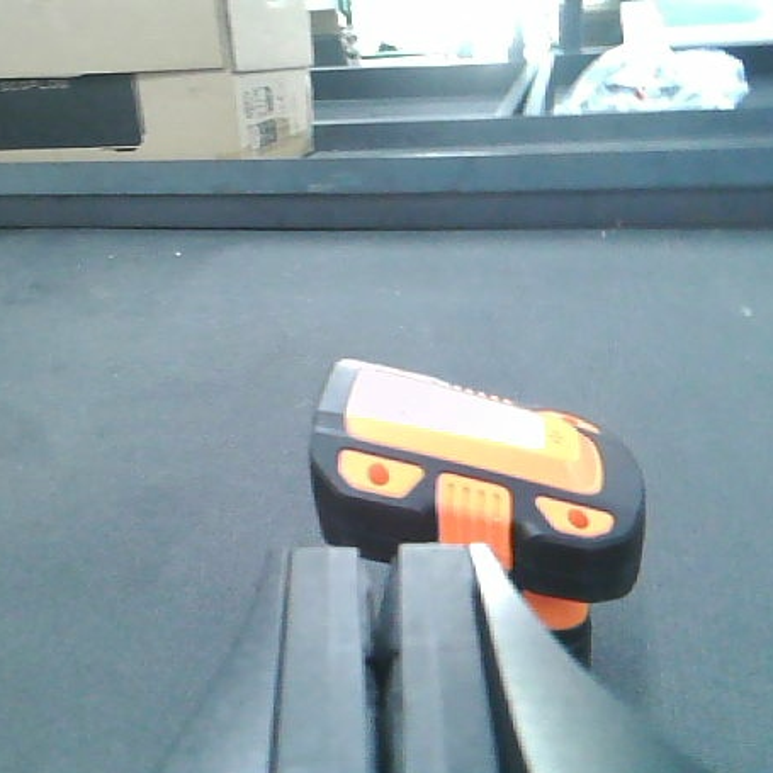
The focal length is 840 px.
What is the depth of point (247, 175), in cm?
91.0
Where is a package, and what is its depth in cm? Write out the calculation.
Location: (177, 114)
Endpoints: (84, 77), (86, 160)
Size in pixels = √((86 − 84)² + (160 − 77)²) = 83 px
True size ≈ 9.1 cm
Distance = focal length × true size ÷ size in pixels = 840 × 9.1 ÷ 83 = 92.1 cm
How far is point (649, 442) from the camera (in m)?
0.53
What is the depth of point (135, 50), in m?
0.90
